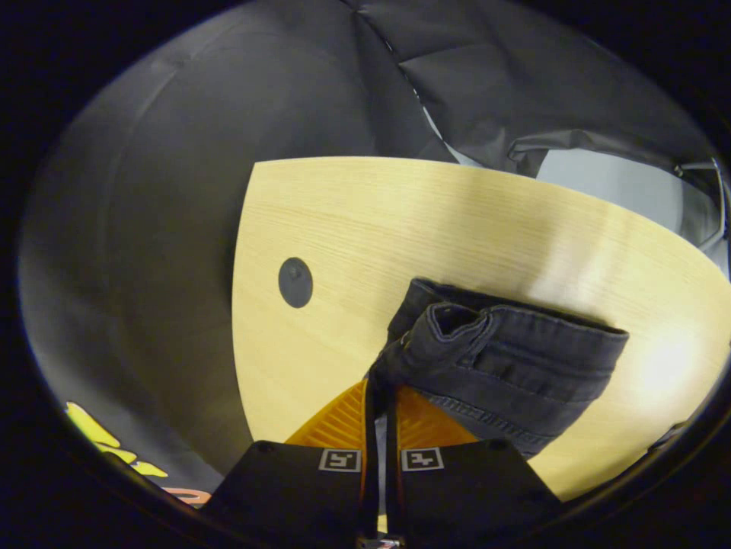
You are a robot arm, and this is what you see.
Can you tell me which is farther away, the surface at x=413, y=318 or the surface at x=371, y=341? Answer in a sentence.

Of the surface at x=413, y=318 and the surface at x=371, y=341, the more distant from the viewpoint is the surface at x=371, y=341.

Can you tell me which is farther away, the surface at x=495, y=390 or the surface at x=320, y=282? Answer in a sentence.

Of the surface at x=495, y=390 and the surface at x=320, y=282, the more distant from the viewpoint is the surface at x=320, y=282.

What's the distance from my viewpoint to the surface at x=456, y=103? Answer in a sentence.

The range from the camera to the surface at x=456, y=103 is 47.5 cm.

